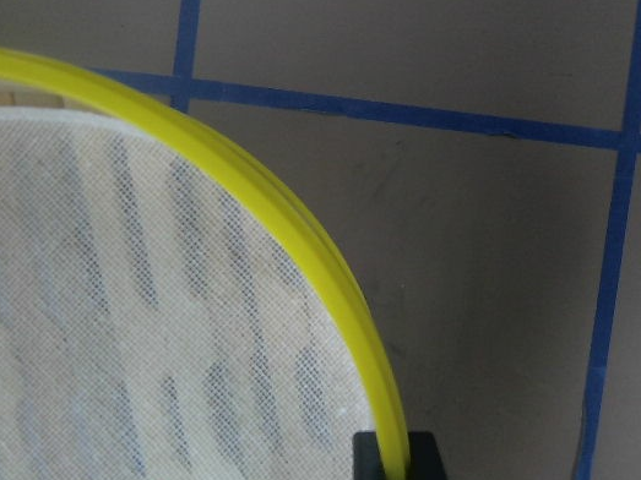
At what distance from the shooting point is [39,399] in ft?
0.56

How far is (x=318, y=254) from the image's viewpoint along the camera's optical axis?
0.422 feet

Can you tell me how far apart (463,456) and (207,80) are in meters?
0.24

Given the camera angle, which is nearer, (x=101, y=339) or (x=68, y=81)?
(x=68, y=81)

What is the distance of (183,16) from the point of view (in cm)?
29.5

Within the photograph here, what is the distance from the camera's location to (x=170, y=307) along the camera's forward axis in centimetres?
16.2

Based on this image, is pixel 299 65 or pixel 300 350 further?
pixel 299 65

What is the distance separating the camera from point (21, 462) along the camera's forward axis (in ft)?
0.57

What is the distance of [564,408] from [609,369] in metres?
0.03

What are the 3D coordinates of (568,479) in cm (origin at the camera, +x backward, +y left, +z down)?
(-29.2, -13.2, 12.8)

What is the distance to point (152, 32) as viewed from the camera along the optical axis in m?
0.30

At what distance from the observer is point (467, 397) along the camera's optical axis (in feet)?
0.96

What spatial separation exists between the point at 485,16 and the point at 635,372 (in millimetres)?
202

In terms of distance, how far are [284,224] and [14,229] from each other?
0.08m

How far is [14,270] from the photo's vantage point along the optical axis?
0.17 metres

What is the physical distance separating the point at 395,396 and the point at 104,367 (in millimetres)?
88

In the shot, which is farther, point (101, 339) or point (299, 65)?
point (299, 65)

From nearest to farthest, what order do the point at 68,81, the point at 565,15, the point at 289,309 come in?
the point at 68,81, the point at 289,309, the point at 565,15

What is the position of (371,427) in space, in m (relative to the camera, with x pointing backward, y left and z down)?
(-0.152, -0.014, 0.051)

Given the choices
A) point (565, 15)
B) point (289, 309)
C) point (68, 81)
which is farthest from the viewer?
point (565, 15)

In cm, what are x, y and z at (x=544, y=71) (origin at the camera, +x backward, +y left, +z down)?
(-28.6, -11.5, -8.6)

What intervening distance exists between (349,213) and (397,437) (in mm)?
174

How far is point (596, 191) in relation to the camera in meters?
0.29
